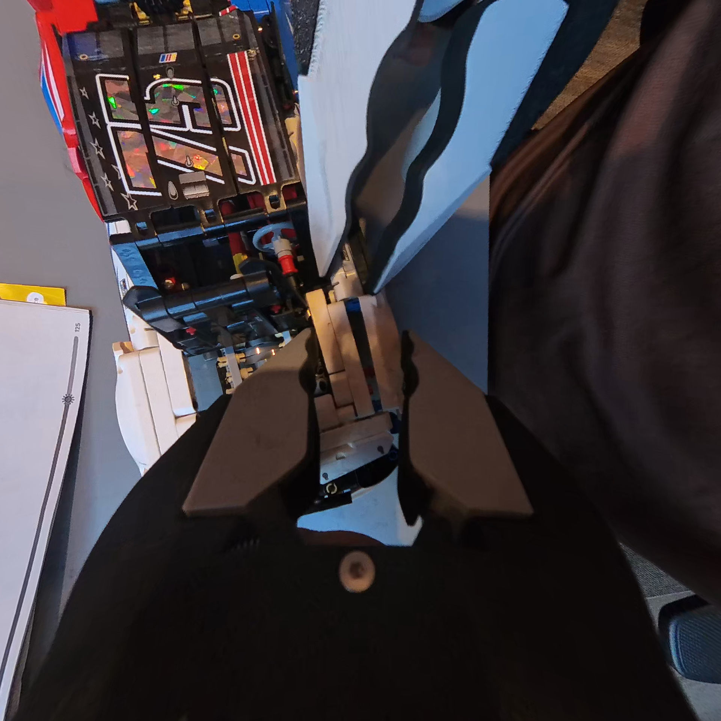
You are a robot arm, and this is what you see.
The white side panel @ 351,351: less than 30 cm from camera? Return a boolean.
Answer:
true
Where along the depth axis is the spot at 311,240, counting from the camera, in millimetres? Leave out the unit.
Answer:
118
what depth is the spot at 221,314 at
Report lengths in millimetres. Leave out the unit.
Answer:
106
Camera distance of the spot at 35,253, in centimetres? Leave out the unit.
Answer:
17.3
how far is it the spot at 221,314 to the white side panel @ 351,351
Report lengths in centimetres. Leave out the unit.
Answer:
5.5
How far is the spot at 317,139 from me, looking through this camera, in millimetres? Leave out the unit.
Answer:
95
